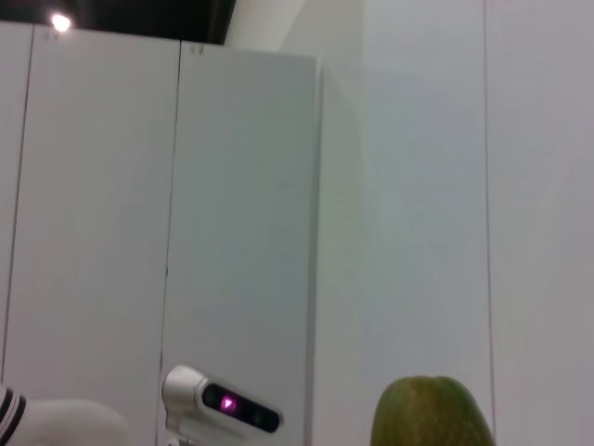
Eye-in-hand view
point (432, 255) range from camera: 66.3 centimetres
closest between point (279, 392) and point (388, 262): Point (388, 262)
3D distance between point (279, 392) and point (375, 137): 54.2 centimetres
distance camera to point (375, 137): 84.1 centimetres
point (42, 294) camera depth: 101.7 centimetres
